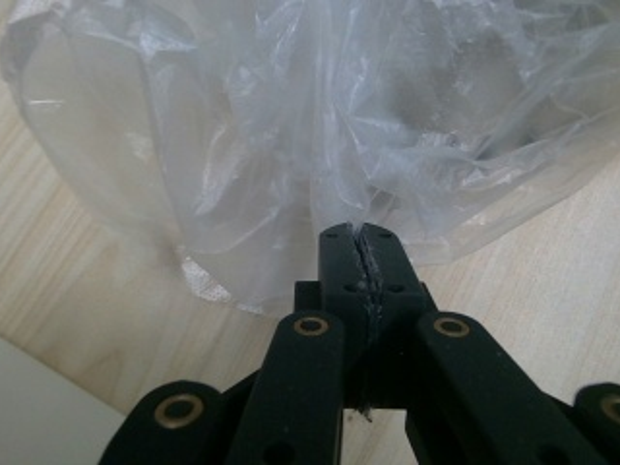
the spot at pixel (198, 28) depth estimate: 6.3 inches
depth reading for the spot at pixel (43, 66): 6.4 inches
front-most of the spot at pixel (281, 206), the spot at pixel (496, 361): the spot at pixel (496, 361)
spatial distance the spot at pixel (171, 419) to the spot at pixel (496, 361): 1.8 inches
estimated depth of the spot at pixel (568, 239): 5.3 inches
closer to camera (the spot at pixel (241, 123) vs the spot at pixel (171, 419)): the spot at pixel (171, 419)
